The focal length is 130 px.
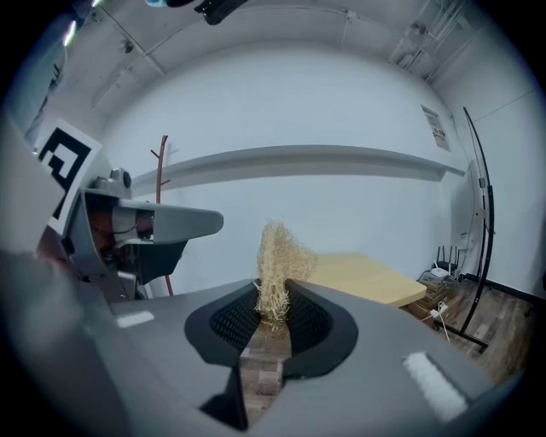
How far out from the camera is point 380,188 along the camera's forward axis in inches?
31.66

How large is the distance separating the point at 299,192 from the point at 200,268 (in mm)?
1011

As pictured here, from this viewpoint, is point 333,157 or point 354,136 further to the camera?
point 333,157

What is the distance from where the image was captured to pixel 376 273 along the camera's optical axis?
490 millimetres

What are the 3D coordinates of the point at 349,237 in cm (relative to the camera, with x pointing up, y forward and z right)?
(-14.2, 83.5, 53.1)

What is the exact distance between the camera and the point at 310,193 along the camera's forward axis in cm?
86.7

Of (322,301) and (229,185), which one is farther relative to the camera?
(229,185)

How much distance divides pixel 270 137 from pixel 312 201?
1.650 ft

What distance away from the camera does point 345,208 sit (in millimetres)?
841

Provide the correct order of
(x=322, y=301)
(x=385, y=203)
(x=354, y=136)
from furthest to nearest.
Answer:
(x=385, y=203) > (x=354, y=136) > (x=322, y=301)

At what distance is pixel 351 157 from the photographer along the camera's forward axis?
82.6 cm

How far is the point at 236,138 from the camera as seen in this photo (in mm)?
755

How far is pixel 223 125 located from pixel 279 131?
39.7cm

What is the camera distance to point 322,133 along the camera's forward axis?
71.1cm

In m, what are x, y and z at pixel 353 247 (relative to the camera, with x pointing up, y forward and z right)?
(-0.218, 0.831, 0.570)

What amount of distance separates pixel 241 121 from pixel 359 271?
114.1cm

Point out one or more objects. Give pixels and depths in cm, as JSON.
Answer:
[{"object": "table", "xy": [367, 276], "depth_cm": 47.6}, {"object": "tuft", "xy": [279, 259], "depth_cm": 10.5}]

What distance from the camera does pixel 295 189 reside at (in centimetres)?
87.7
